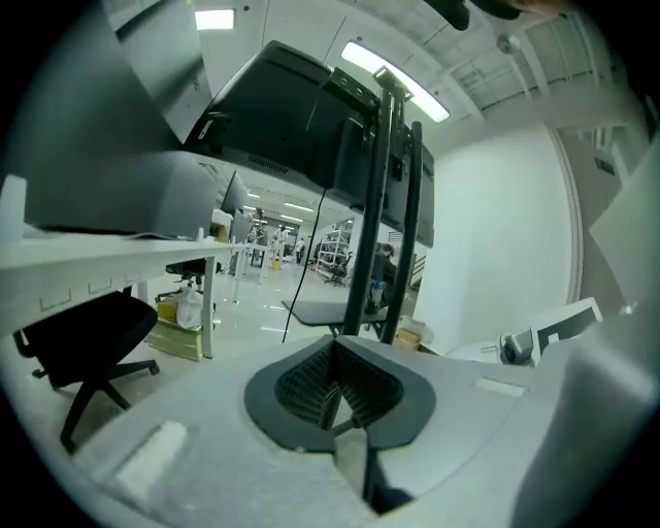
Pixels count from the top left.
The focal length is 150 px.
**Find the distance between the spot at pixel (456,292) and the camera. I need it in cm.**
123.3

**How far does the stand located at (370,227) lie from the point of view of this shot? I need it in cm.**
39.9

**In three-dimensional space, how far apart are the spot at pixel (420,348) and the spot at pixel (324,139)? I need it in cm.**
192.7

